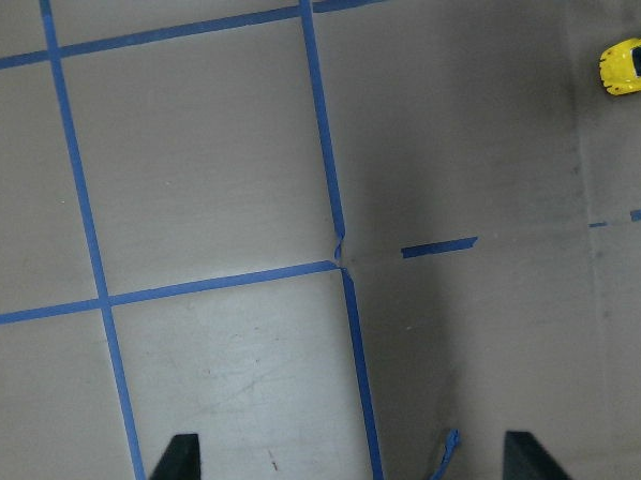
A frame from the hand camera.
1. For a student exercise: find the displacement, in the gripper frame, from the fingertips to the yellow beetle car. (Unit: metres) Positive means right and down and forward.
[+0.260, -0.198, +0.290]
